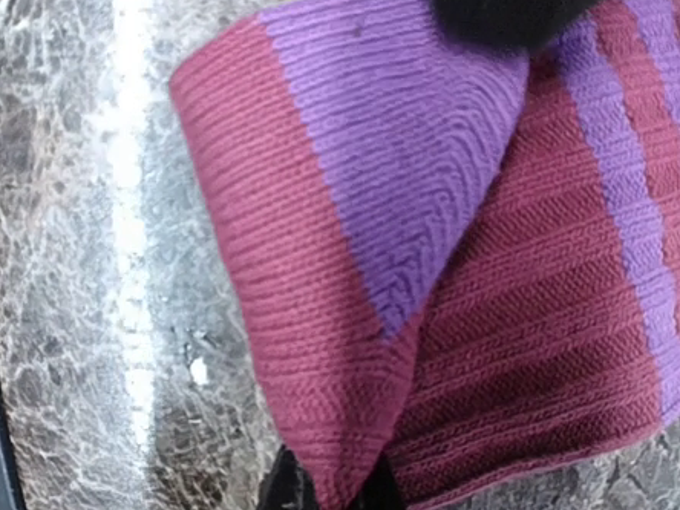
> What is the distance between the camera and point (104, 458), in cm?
8.9
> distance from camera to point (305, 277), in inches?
2.7
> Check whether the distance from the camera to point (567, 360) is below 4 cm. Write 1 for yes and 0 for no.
0
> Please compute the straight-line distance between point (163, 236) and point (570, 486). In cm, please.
9.8
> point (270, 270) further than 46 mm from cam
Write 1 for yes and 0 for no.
1
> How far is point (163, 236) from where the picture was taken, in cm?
8.8
